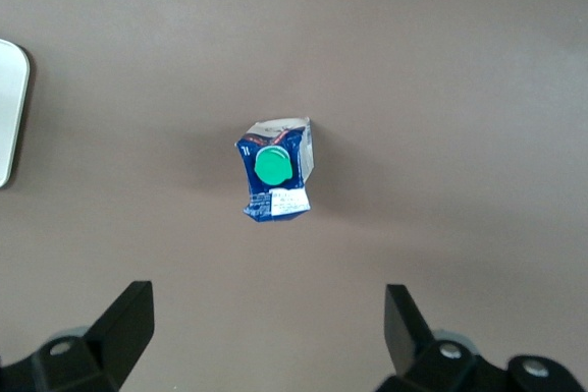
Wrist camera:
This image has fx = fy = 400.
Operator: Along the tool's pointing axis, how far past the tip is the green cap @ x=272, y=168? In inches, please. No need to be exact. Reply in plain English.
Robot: Only counting the approach direction, the green cap @ x=272, y=168 is forward of the fingertip plane by 7 in.
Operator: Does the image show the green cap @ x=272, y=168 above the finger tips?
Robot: Yes.
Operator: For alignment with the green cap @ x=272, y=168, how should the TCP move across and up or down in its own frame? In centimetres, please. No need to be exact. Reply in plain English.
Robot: In the gripper frame, pointing the fingers straight at the green cap @ x=272, y=168 calls for a shift of 1 cm left and 2 cm up.
